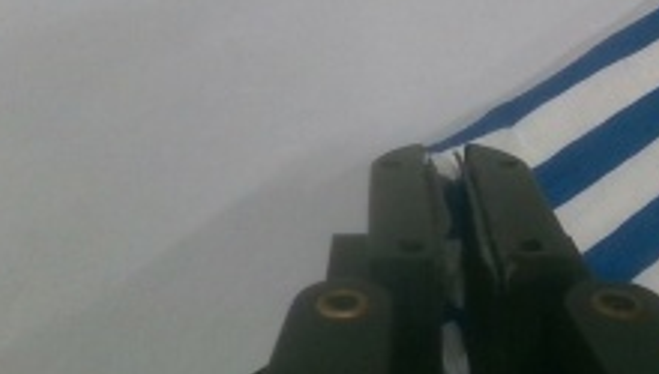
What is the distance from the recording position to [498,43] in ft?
0.462

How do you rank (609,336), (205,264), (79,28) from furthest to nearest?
(79,28), (205,264), (609,336)

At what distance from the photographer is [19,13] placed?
5.31 inches

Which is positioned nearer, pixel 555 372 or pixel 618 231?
pixel 555 372

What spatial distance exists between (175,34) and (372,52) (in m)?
0.041

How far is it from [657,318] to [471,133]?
0.073 metres

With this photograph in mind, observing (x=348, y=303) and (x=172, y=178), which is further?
(x=172, y=178)

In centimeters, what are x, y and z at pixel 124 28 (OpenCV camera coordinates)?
(-4.2, -3.3, 13.5)

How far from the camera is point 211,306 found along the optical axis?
0.110 meters

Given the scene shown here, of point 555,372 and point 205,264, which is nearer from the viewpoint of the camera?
point 555,372

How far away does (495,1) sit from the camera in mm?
146

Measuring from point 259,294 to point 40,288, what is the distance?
0.035m

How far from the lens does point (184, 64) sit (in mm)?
132

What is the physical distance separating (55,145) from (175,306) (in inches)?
1.52

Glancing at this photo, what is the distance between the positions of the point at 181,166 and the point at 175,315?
2.8cm

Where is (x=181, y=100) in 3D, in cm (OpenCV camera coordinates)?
(-2.8, -1.7, 12.8)

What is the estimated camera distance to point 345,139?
127 millimetres

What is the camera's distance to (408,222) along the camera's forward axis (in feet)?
0.277

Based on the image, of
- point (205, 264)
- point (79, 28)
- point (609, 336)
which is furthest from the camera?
point (79, 28)

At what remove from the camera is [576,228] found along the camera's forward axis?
115mm

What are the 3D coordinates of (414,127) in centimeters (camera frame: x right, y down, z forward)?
(1.7, -1.2, 13.0)

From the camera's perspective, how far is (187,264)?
113 mm

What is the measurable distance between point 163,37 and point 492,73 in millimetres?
69
